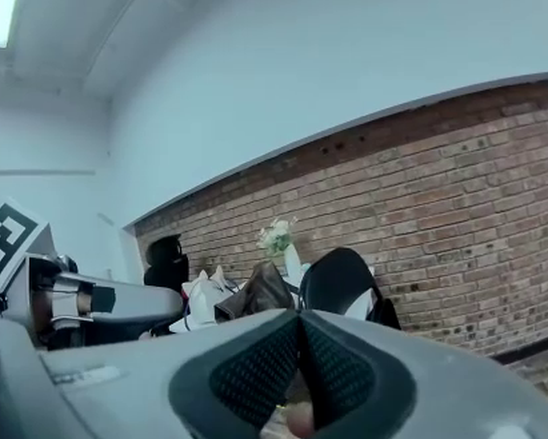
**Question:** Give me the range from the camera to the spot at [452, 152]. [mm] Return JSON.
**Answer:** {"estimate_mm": 661}

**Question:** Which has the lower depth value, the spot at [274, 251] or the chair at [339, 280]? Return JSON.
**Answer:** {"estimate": "chair at [339, 280]"}

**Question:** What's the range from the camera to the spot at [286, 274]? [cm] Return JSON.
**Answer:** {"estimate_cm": 116}

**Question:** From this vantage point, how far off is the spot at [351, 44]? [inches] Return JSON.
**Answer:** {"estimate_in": 28}

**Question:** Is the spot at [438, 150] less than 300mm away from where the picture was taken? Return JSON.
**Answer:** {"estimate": false}

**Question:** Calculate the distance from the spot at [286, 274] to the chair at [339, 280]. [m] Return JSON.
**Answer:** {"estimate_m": 0.60}

